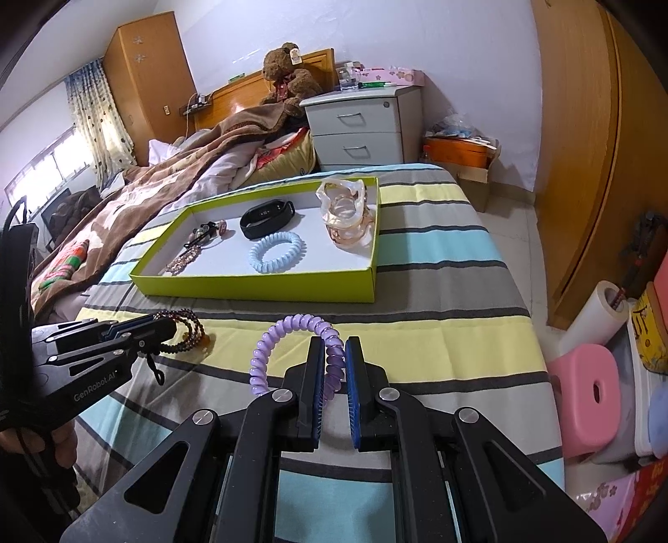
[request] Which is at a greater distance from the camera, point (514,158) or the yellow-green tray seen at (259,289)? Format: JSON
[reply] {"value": "point (514,158)"}
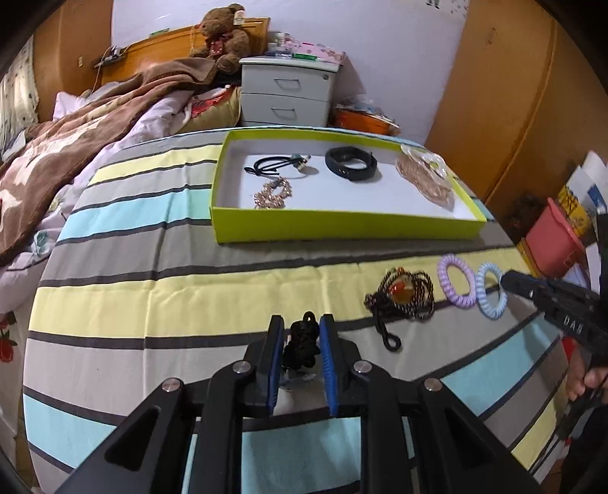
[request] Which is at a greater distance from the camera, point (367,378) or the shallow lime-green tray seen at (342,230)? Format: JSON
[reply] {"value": "shallow lime-green tray seen at (342,230)"}
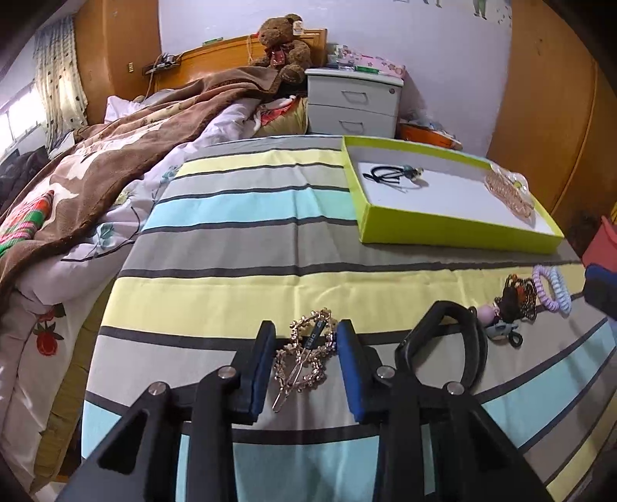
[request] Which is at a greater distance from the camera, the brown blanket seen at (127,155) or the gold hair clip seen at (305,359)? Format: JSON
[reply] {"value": "brown blanket"}
